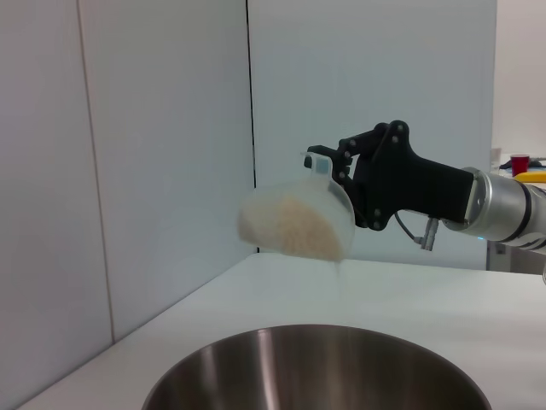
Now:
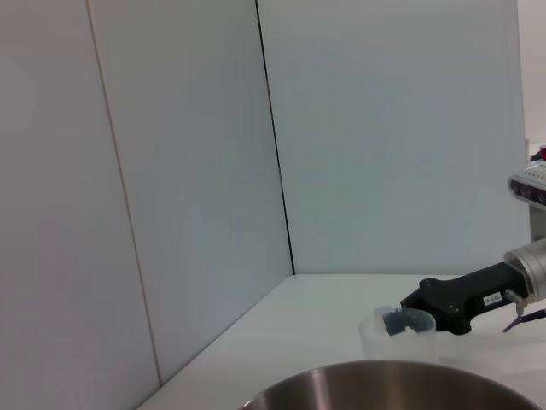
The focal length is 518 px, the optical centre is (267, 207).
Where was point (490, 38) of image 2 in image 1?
[464, 39]
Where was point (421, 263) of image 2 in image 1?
[380, 251]
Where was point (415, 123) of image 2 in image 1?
[387, 115]
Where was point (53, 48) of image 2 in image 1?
out of view
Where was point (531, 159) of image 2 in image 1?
[501, 167]
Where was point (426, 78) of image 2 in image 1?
[401, 72]
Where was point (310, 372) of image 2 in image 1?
[256, 331]
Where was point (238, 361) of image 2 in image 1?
[192, 327]
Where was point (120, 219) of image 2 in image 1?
[86, 175]
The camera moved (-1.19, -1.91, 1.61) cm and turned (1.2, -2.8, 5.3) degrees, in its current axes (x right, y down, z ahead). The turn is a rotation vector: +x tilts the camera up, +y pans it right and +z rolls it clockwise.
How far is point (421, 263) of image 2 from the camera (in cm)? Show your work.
Match in image 1: (380, 251)
Lens distortion: small
Corrected for the turn = (380, 251) rotated by (-1.2, 2.8, -5.3) degrees = (411, 251)
Shift in y = 251 - 263 = -12 px
Pixels from centre = 251 - 207 = 44 px
Depth = (focal length × move down - pixels from centre × move ahead) / shift = (518 × (-1.91) - 44 × 1.61) / (-12) = (-989.38 - 70.84) / (-12) = -1060.22 / (-12) = 88.4 cm
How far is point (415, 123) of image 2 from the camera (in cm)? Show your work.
Match in image 1: (387, 115)
Lens distortion: small
Corrected for the turn = (387, 115) rotated by (-1.2, 2.8, -5.3) degrees = (405, 113)
Shift in x = 405 - 415 = -10 px
Pixels from centre = 405 - 267 = 138 px
Depth = (focal length × move right - pixels from centre × move ahead) / shift = (518 × (-1.19) - 138 × 1.61) / (-10) = (-616.42 - 222.18) / (-10) = -838.6 / (-10) = 83.9 cm
